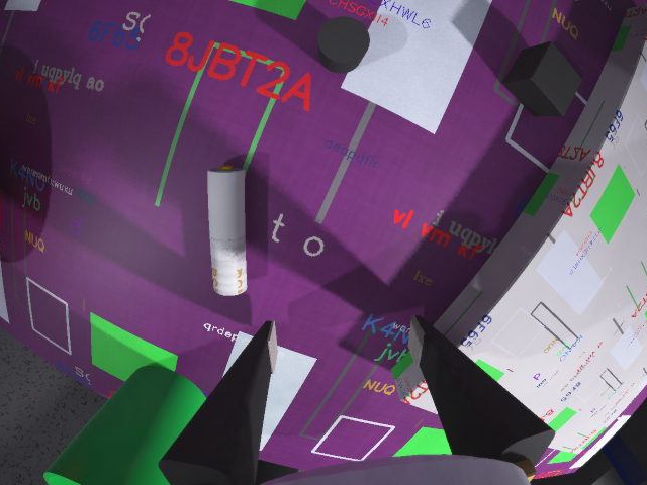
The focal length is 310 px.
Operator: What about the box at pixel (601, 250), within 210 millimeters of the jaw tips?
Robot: yep
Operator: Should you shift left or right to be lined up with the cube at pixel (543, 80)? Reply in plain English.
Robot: Right, that's it.
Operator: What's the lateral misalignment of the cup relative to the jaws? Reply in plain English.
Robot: About 96 millimeters left.
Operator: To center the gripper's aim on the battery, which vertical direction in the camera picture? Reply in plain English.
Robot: The answer is up.
